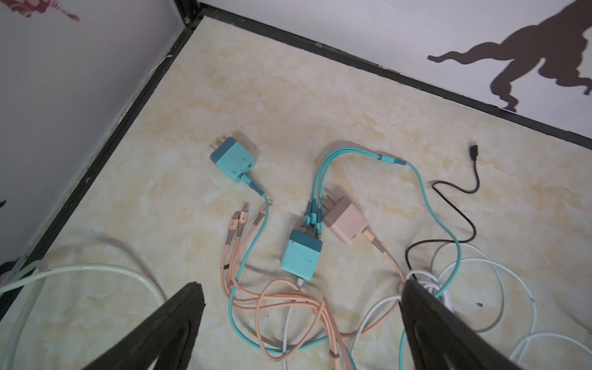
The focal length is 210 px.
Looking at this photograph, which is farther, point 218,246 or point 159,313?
point 218,246

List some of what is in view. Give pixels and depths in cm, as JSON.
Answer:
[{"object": "pink plug", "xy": [346, 219], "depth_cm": 26.4}]

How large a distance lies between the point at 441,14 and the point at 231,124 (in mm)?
353

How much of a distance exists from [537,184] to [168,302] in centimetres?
49.6

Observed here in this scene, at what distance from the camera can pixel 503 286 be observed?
0.905 ft

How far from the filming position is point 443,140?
1.113 ft

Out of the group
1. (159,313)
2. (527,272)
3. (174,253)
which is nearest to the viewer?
(159,313)

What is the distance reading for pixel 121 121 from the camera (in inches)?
14.17

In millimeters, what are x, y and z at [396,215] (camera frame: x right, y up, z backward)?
(140, -53, -296)

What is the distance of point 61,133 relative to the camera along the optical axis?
0.290 metres

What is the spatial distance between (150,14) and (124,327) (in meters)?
0.444

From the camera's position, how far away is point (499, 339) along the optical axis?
0.256 meters

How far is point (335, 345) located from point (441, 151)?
304 millimetres

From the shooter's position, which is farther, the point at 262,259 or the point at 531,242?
the point at 531,242

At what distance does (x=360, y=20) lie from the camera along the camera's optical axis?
348 mm

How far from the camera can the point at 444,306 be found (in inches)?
2.94

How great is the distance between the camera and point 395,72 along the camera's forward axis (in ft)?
1.293

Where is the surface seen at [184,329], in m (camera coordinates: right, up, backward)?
(-0.046, -0.058, -0.083)
